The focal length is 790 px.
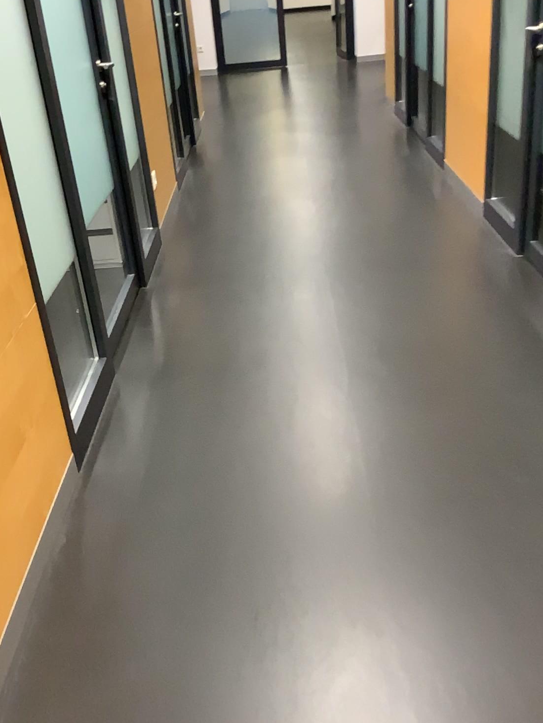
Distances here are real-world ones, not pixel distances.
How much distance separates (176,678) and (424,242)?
2846 mm

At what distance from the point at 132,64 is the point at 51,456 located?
2.51 metres

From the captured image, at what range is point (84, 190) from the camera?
331cm

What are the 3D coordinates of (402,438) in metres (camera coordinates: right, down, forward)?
(0.41, 0.24, 2.45)

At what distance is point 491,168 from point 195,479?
266cm

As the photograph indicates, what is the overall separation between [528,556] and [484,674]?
0.39 m

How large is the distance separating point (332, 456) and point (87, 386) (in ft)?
3.07

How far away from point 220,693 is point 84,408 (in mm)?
1247

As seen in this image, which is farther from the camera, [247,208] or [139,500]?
[247,208]

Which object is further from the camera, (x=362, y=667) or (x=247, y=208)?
(x=247, y=208)

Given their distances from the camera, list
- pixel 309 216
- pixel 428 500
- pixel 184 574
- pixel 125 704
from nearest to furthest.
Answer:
pixel 125 704
pixel 184 574
pixel 428 500
pixel 309 216

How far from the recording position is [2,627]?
1775 mm

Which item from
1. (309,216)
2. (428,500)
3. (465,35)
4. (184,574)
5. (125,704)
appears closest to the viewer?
(125,704)

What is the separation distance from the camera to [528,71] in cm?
334

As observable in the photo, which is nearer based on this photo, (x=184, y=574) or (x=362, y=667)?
(x=362, y=667)

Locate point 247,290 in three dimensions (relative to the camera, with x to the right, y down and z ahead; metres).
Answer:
(-0.11, -0.33, 3.66)

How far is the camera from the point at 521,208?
143 inches

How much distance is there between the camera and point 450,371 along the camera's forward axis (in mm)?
2794

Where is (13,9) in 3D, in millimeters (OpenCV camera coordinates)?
(-714, -978, 2172)

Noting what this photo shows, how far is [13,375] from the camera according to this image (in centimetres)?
193

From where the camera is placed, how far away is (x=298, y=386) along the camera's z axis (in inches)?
110

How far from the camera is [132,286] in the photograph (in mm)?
3706

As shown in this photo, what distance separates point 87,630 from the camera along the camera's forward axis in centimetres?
186
